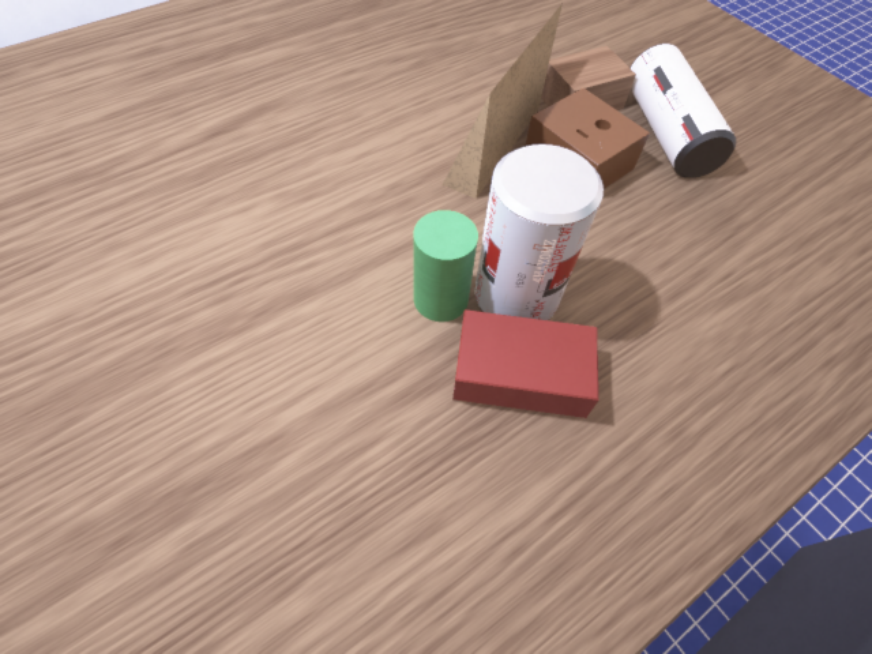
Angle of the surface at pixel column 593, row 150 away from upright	89 degrees
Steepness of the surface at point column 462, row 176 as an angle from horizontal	90 degrees
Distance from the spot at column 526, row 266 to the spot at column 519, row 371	3 inches
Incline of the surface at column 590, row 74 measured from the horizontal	0 degrees
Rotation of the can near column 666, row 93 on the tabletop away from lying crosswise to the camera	81 degrees
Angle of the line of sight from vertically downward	32 degrees
